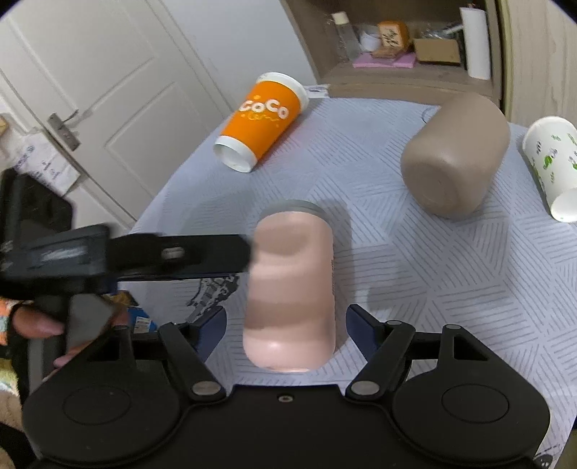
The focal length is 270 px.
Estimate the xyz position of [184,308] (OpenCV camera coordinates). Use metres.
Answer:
(-0.101, 0.059, 0.252)

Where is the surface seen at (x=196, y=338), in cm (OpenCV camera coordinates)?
(-3.4, 3.5, 9.6)

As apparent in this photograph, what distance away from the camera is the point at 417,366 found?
5.39 inches

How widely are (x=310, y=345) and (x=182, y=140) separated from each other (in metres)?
1.357

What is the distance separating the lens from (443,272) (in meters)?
0.172

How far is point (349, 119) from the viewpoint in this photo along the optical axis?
12.48 inches

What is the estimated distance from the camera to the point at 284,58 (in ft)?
3.124

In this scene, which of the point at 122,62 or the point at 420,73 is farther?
the point at 122,62

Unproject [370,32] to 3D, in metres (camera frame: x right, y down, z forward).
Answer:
(0.246, -0.625, 0.553)

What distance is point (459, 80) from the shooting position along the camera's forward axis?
411 millimetres

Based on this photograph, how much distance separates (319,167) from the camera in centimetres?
28.6

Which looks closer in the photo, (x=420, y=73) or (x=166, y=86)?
(x=420, y=73)

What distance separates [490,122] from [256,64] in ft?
4.037

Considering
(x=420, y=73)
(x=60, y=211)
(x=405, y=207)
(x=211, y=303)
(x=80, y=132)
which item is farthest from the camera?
(x=80, y=132)

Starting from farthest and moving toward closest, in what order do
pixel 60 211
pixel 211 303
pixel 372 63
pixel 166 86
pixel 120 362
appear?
1. pixel 166 86
2. pixel 372 63
3. pixel 211 303
4. pixel 60 211
5. pixel 120 362

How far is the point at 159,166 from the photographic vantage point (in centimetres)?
116.8

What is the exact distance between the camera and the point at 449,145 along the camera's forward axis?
14.8 centimetres

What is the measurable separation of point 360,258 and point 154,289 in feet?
0.765

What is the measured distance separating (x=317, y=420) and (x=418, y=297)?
15.2cm

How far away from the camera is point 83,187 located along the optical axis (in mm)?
918

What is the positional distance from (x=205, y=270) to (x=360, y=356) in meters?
0.119

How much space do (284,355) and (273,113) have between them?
284 millimetres

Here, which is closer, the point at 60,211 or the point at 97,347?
the point at 97,347
